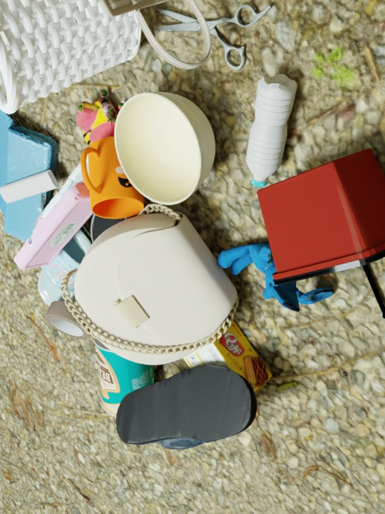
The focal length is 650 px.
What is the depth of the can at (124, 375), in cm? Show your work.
Endpoints: (112, 352), (112, 415)
Real size ≈ 11.1 cm
Apparent size = 415 − 352 = 63 px
Depth = focal length × real size ÷ apparent size = 650 × 11.1 ÷ 63 = 114.5 cm
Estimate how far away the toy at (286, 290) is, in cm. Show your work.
Endpoints: (217, 258), (333, 293)
Real size ≈ 15.8 cm
Apparent size = √((333 − 217)² + (293 − 258)²) = 121 px
Depth = focal length × real size ÷ apparent size = 650 × 15.8 ÷ 121 = 84.9 cm
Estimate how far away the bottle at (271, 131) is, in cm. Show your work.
Endpoints: (279, 74), (260, 187)
Real size ≈ 13.8 cm
Apparent size = √((279 − 260)² + (187 − 74)²) = 115 px
Depth = focal length × real size ÷ apparent size = 650 × 13.8 ÷ 115 = 78.0 cm
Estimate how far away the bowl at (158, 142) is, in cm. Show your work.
Endpoints: (164, 92), (164, 205)
Real size ≈ 15.1 cm
Apparent size = 205 − 92 = 113 px
Depth = focal length × real size ÷ apparent size = 650 × 15.1 ÷ 113 = 86.9 cm
